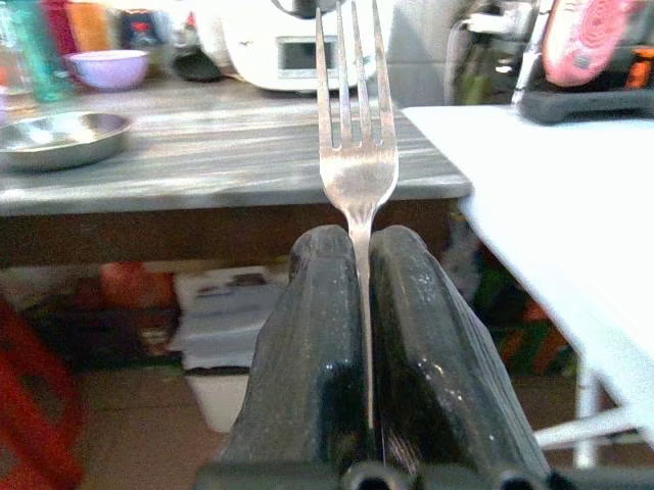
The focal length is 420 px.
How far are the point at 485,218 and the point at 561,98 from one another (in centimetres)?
30.7

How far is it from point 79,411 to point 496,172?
41.62 inches

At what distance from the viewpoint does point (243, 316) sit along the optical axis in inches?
35.80

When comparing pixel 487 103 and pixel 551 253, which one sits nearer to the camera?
pixel 551 253

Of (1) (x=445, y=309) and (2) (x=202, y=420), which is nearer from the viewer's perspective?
(1) (x=445, y=309)

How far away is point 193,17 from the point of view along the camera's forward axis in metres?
0.87

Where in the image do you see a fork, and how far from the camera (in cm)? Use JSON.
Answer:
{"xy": [357, 153], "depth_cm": 11.7}

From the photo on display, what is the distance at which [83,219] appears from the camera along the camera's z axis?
1.265 ft

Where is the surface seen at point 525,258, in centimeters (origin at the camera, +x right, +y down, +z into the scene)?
(14.4, 1.4, 29.9)

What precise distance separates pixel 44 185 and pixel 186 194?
14.5 centimetres

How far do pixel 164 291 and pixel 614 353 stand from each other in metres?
1.02

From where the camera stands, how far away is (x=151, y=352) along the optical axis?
3.736 ft

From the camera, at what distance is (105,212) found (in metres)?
0.38

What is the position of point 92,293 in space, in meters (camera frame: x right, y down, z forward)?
(-0.598, 0.137, 1.049)

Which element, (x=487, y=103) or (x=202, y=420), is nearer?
(x=487, y=103)

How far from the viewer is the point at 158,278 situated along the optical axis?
103.2 centimetres

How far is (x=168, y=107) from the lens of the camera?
67.6 cm

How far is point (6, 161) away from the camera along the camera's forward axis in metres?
0.41
